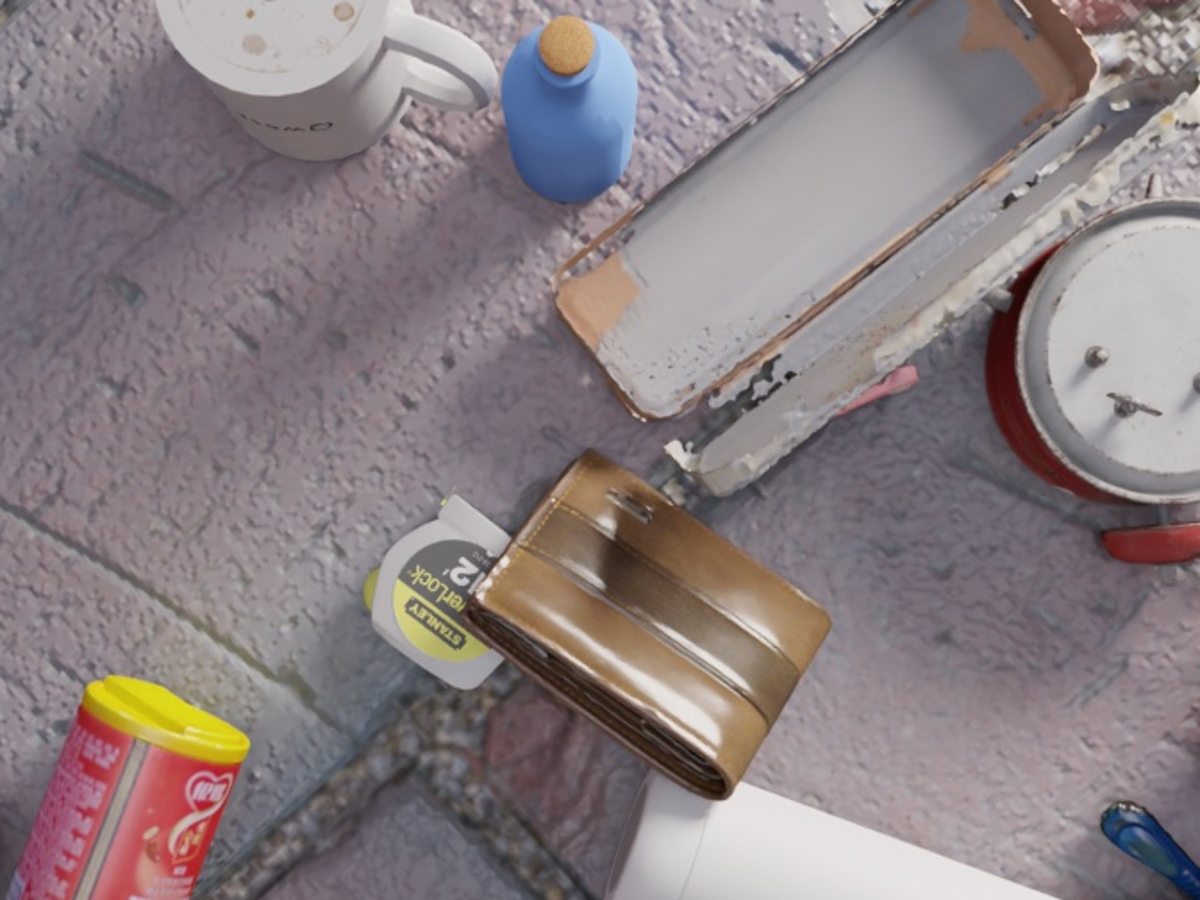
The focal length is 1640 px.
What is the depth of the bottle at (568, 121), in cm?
58.1
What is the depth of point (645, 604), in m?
0.601
